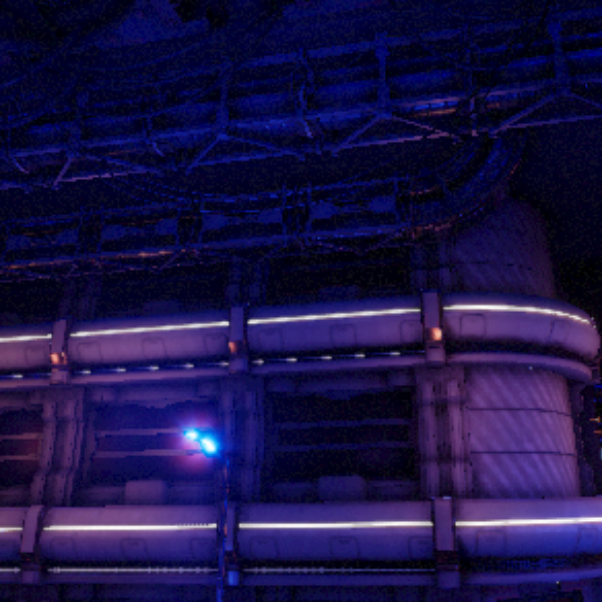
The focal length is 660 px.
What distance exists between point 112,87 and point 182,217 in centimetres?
551

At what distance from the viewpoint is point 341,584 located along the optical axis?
14.7 m

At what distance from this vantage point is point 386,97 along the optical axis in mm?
9329

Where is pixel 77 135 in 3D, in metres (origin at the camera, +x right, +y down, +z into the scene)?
(-3.53, -2.70, 10.73)

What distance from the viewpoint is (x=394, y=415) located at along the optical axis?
16290mm

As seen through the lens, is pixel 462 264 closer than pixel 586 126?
No

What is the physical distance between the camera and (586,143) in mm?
15131

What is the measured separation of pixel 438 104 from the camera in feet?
30.8

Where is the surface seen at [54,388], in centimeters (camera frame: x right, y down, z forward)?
(-652, 227, 1865)

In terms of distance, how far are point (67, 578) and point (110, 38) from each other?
12.5m

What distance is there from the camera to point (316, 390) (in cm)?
1689

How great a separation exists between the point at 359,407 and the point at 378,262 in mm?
3783

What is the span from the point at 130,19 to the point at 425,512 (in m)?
11.1

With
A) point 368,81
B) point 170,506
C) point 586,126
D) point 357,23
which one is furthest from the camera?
point 170,506

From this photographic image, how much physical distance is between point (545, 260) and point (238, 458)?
9744 millimetres

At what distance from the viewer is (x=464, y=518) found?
46.1 ft

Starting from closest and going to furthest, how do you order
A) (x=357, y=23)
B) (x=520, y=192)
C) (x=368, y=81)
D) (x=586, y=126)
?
(x=368, y=81)
(x=357, y=23)
(x=586, y=126)
(x=520, y=192)

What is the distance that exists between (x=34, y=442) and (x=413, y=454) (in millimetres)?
10319

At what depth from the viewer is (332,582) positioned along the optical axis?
14.8 meters

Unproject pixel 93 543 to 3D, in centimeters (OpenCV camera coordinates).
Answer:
(-470, 553, 1627)

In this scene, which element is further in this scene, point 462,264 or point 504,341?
point 462,264

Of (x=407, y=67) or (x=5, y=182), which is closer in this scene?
(x=407, y=67)

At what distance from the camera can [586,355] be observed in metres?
17.0
